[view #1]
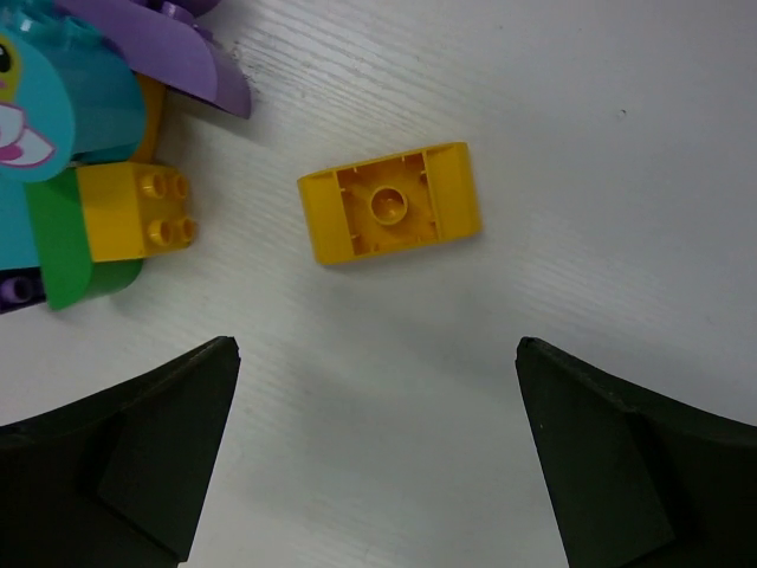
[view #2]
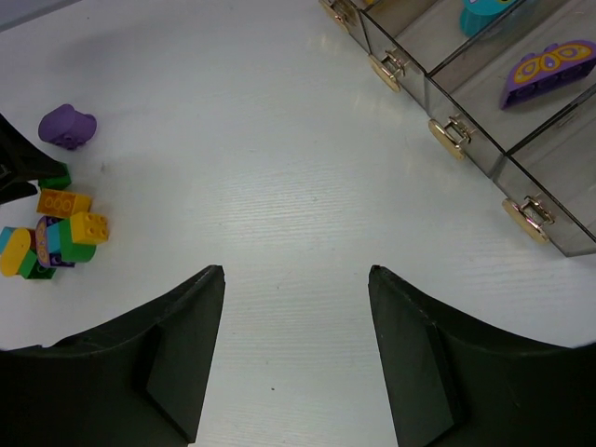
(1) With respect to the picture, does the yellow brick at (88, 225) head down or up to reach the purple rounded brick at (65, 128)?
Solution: up
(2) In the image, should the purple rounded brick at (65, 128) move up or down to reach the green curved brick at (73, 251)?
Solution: down
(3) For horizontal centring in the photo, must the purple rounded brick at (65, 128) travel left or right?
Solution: right
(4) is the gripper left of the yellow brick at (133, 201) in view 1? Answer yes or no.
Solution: no
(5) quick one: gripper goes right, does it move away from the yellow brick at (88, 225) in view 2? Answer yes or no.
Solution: yes
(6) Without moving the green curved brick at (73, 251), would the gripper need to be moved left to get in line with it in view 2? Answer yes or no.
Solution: yes
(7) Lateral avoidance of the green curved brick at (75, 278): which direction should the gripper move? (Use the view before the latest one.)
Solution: right
